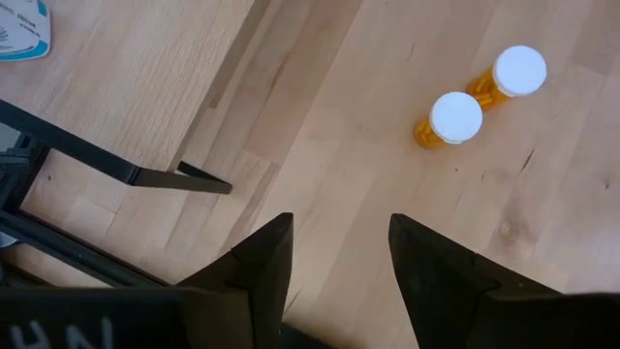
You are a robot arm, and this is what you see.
- State whether the gripper appears to the left or right of the tiny bottle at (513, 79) in the photo.
- left
- Is the white cap at (455, 111) currently to the left of your hand? Write 1 for yes and 0 for no.
- 0
